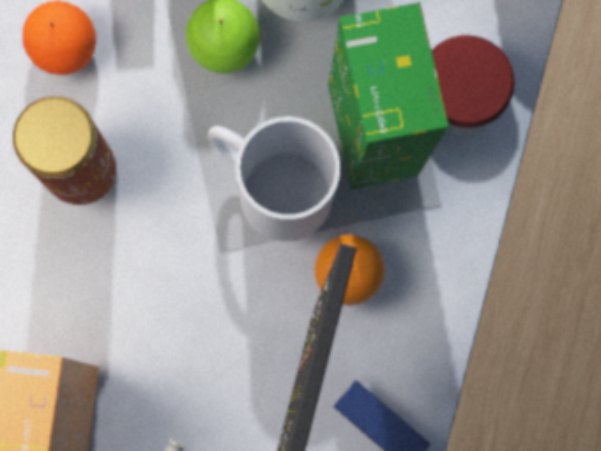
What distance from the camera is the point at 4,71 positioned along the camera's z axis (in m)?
0.984

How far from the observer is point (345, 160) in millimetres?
966

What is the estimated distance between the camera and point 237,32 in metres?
0.934

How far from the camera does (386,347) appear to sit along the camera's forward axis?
0.950 meters

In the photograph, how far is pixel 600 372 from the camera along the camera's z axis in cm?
156.7

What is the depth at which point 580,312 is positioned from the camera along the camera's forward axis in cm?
158.1

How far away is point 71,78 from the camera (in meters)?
0.985

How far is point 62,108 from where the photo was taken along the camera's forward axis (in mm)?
854

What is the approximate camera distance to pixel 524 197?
160.9 centimetres
